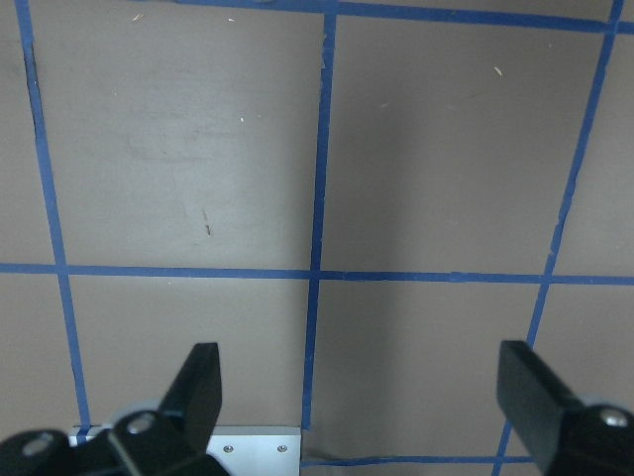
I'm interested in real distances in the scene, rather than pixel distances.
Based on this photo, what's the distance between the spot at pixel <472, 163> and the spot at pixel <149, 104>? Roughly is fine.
approximately 29 centimetres
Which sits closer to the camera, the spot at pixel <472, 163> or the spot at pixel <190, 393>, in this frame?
the spot at pixel <190, 393>
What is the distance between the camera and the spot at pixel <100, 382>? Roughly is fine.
approximately 49 centimetres
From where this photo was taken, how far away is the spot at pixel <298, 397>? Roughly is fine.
approximately 52 centimetres
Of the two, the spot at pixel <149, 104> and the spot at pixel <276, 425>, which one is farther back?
the spot at pixel <276, 425>
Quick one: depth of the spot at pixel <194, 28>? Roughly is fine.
approximately 37 centimetres
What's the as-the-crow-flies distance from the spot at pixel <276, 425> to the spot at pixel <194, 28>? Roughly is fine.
approximately 42 centimetres
